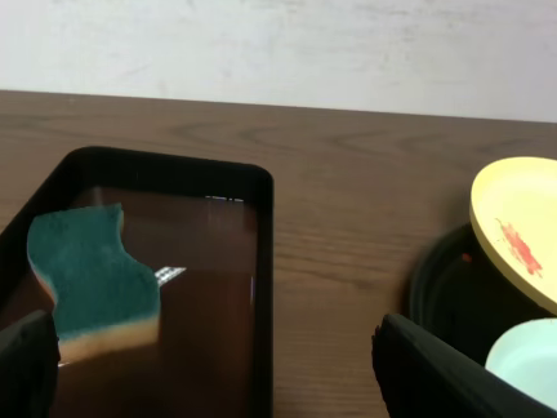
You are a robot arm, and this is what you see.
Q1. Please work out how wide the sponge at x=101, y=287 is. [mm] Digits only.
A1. 60

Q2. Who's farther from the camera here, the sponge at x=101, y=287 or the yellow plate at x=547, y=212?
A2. yellow plate

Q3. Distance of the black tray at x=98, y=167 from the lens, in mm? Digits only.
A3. 393

